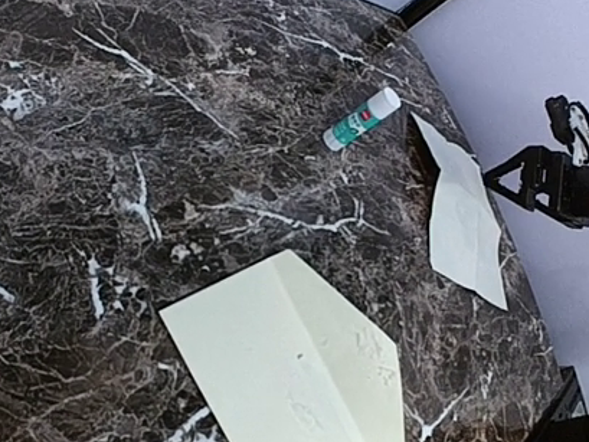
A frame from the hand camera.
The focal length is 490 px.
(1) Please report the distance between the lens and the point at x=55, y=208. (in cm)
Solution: The point at x=55, y=208 sits about 29.0 centimetres away.
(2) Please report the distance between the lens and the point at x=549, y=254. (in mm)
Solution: That's 790 millimetres.
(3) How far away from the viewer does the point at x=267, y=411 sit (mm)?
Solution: 327 millimetres or so.
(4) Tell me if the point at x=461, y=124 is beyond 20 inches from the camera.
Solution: yes
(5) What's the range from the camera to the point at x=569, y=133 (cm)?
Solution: It's roughly 49.5 centimetres from the lens.
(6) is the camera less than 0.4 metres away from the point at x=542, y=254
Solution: no
